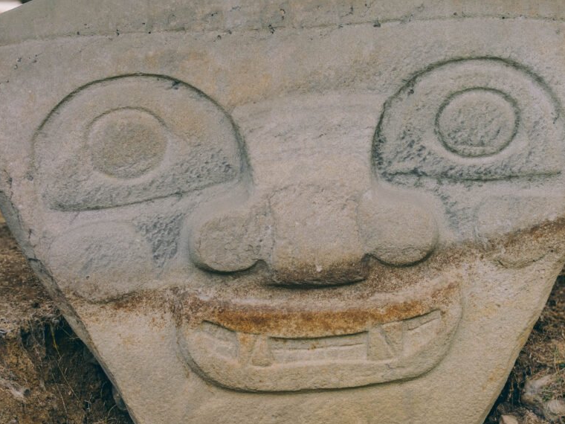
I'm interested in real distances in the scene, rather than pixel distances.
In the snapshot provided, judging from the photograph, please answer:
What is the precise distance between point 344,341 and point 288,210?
47 centimetres

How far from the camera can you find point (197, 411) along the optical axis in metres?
3.85

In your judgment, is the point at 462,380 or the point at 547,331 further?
the point at 547,331

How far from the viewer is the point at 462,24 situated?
3.70m

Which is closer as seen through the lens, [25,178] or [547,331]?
[25,178]

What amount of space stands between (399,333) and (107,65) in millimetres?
1198

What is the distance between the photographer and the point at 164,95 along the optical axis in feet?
11.9

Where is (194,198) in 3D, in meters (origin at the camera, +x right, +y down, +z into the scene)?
(-0.27, -0.04, 3.73)

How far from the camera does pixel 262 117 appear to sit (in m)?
3.65

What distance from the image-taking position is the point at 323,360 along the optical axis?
12.4 feet

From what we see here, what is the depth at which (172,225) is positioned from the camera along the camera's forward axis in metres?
3.73

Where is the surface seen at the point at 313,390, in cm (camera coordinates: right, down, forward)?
(10, 56, 383)

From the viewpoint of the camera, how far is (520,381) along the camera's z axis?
176 inches

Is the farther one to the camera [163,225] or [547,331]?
[547,331]

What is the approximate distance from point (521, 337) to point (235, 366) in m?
0.94

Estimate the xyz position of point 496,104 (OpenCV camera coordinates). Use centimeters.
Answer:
(65, -33, 375)

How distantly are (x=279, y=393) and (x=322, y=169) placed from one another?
28.5 inches

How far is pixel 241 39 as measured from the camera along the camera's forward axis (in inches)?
142

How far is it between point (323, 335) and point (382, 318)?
188 mm

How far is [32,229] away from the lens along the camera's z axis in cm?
368

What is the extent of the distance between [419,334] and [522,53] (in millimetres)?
913
